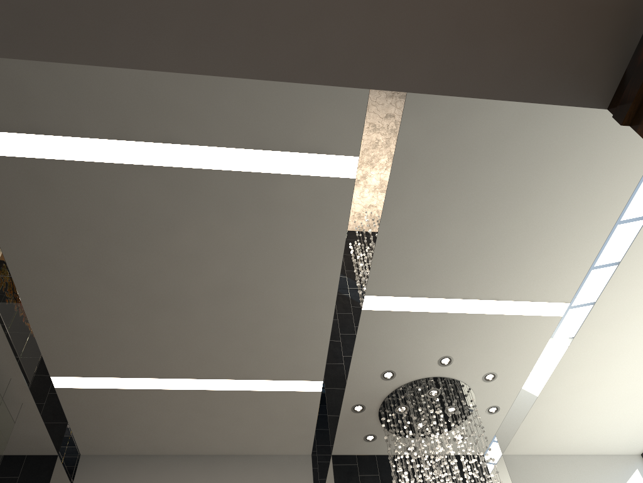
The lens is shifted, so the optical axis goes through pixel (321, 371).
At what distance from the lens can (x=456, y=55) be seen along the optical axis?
1195 mm

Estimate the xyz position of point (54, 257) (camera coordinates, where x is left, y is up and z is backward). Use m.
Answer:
(2.54, 1.08, -5.14)

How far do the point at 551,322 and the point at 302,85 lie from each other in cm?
384

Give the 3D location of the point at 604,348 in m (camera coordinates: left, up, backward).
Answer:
(-3.47, 0.28, -6.65)

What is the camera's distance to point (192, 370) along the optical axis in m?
6.41

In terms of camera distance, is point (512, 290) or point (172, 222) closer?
point (172, 222)

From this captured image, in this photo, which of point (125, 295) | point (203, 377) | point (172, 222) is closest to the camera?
point (172, 222)

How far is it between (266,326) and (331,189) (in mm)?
1747

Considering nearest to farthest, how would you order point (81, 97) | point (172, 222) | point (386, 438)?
point (81, 97)
point (172, 222)
point (386, 438)

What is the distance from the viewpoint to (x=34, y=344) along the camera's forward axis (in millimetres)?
5932

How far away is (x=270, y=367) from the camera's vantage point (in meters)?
6.47

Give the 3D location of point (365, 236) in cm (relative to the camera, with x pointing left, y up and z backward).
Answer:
(-42, 130, -521)

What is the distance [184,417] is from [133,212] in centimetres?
298

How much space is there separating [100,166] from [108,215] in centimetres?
46

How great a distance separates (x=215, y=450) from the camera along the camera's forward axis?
765 cm

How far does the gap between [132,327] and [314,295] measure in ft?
6.58

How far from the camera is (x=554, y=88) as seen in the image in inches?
49.7

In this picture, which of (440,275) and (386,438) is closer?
(440,275)

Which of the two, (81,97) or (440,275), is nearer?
(81,97)

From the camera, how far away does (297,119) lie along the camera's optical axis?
171 inches

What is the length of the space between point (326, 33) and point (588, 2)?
0.56 m

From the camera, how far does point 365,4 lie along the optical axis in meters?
1.11

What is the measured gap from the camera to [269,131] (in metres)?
4.41
